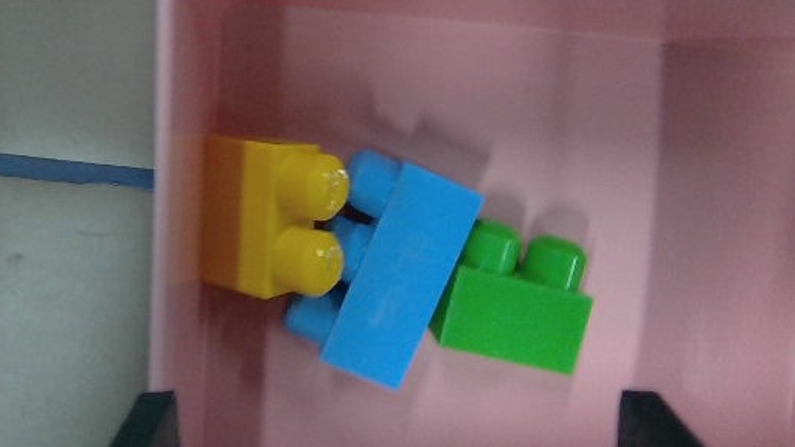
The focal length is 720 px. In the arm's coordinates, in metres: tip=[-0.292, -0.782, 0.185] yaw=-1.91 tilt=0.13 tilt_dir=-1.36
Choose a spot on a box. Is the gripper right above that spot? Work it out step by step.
Box: pixel (642, 117)
Spot straight below the gripper: (344, 271)
Offset right in the image ≈ 0.150 m
Offset up in the image ≈ 0.059 m
Image right, in the arm's axes = (cos(yaw), sin(yaw)) = (cos(-1.91), sin(-1.91)) = (-0.333, -0.943)
Image up, in the arm's axes = (-sin(yaw), cos(yaw)) = (0.943, -0.333)
Move = offset right × image right + offset up × image up = 0.150 × (-0.333, -0.943) + 0.059 × (0.943, -0.333) = (0.006, -0.161) m
New position = tip + move = (-0.292, -0.782) + (0.006, -0.161) = (-0.286, -0.943) m
Distance to move = √(0.006² + (-0.161)²) = 0.161 m
Lined up (within 0.02 m)? 0.161 ≥ 0.02, so no
